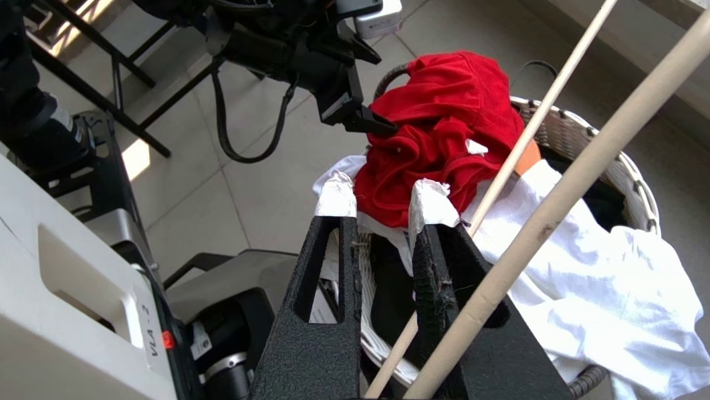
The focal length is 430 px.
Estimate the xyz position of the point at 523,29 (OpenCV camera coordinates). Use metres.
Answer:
(0.360, -0.366, 0.946)

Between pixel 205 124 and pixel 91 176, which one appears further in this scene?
pixel 205 124

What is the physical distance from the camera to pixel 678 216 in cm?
70.3

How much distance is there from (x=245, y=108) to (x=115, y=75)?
0.445 m

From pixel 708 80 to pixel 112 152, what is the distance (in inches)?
36.33

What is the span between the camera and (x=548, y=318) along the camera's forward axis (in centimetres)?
39.8

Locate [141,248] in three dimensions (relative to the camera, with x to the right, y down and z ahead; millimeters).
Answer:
(-314, 71, 630)

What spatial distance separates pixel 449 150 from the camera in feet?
1.494

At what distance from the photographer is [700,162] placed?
70.4 centimetres

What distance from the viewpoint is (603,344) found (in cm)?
36.2

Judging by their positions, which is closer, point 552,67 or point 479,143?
point 479,143

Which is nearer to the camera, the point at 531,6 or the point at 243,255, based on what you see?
the point at 243,255

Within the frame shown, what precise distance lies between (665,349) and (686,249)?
42.7 centimetres

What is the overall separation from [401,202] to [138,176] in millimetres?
1252

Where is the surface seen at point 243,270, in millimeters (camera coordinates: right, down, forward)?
(-193, 122, 747)

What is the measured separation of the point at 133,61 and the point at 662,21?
150.8 centimetres

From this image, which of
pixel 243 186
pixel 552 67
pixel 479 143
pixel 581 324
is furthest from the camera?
pixel 243 186

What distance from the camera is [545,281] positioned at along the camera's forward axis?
41.8 centimetres

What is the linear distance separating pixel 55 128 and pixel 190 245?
1.900ft

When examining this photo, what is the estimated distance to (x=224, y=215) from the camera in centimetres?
118.9

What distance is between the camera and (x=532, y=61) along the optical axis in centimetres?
90.9

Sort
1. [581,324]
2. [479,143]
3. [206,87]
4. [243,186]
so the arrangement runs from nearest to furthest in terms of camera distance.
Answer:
[581,324] < [479,143] < [243,186] < [206,87]

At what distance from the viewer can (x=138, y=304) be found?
496 millimetres
